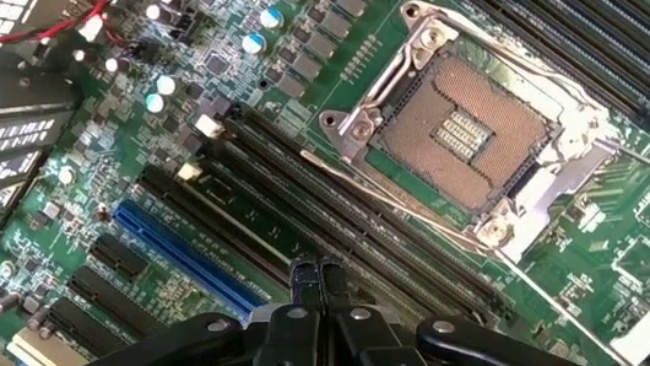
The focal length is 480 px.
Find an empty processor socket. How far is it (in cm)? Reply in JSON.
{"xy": [467, 128], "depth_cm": 19.9}
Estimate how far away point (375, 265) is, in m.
0.209
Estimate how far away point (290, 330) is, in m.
0.101
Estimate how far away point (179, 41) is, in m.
0.201
